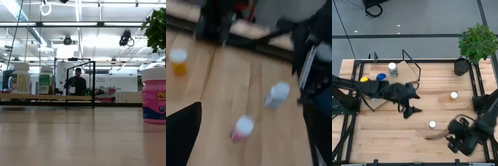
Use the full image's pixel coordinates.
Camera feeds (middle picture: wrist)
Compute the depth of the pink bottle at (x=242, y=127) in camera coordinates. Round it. Depth: 32 centimeters.
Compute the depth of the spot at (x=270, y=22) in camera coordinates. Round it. Depth: 247 centimeters.
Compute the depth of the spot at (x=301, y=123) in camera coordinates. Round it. Depth: 48 centimeters.
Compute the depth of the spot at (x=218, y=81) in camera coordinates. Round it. Depth: 46 centimeters.
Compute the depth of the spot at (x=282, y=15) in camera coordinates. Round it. Depth: 276 centimeters.
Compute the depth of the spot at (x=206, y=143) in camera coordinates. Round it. Depth: 35 centimeters.
